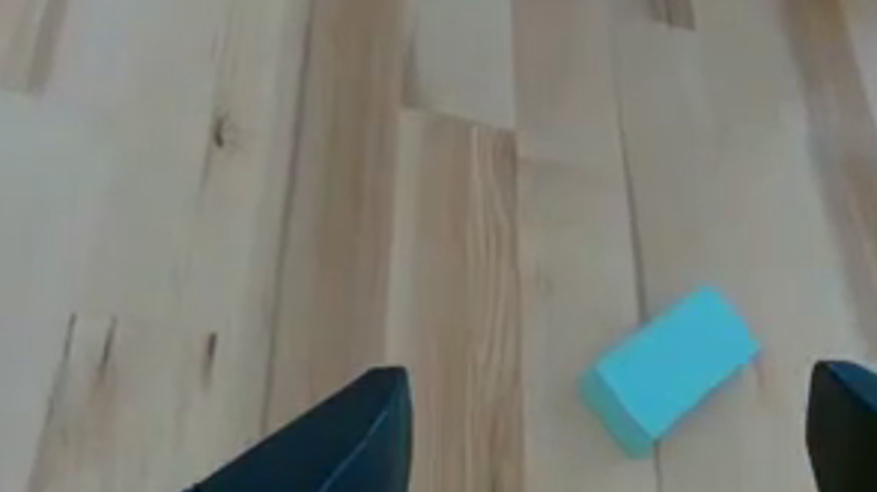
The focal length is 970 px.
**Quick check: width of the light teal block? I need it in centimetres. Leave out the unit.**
2.9

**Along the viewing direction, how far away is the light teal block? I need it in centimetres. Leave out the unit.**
31.2

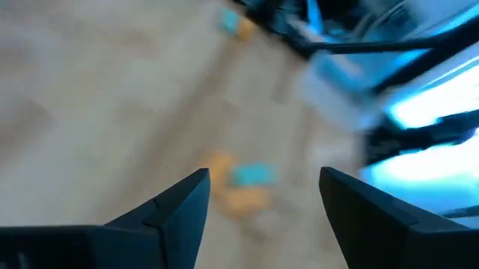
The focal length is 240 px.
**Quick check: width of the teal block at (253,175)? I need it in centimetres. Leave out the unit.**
3.3

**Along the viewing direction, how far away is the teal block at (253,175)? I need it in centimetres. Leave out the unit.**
35.7

